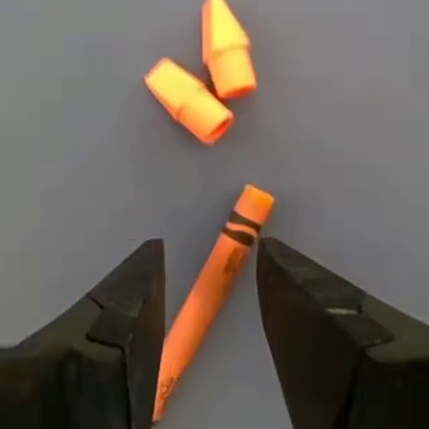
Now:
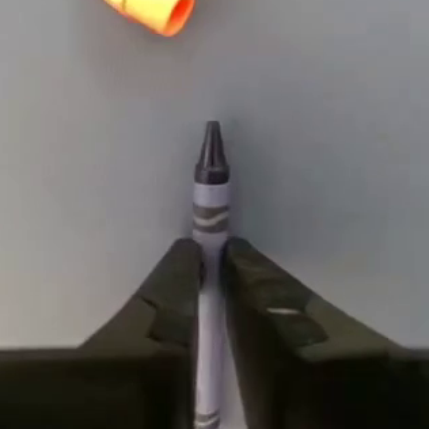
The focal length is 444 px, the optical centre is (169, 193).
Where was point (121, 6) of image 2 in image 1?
[176, 112]
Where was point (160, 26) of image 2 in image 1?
[203, 135]
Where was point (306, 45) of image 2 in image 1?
[304, 178]
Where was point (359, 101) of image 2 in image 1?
[335, 229]
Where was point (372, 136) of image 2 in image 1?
[341, 259]
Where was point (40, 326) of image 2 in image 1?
hidden
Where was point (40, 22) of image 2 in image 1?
[101, 105]
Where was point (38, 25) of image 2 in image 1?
[100, 107]
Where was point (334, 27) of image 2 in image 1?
[327, 170]
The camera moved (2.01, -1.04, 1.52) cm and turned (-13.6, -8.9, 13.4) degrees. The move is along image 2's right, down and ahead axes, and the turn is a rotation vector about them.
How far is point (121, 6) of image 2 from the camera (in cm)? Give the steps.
Same point in image 1: (176, 112)
Lens distortion: small
With the camera's turn undone = (176, 112) rotated by (13.6, 8.9, -13.4) degrees = (215, -13)
Disparity in x = 215 − 121 = 94 px
Pixels from centre = 215 − 169 = 46 px
Depth = (focal length × move right − pixels from centre × move ahead) ÷ disparity = (444 × 2.01 − 46 × 1.52) ÷ 94 = (892.44 − 69.92) ÷ 94 = 822.52 ÷ 94 = 8.8 cm
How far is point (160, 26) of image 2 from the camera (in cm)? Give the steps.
Same point in image 1: (203, 135)
Lens distortion: small
With the camera's turn undone = (203, 135) rotated by (13.6, 8.9, -13.4) degrees = (249, 5)
Disparity in x = 249 − 160 = 89 px
Pixels from centre = 249 − 169 = 80 px
Depth = (focal length × move right − pixels from centre × move ahead) ÷ disparity = (444 × 2.01 − 80 × 1.52) ÷ 89 = (892.44 − 121.6) ÷ 89 = 770.84 ÷ 89 = 8.7 cm
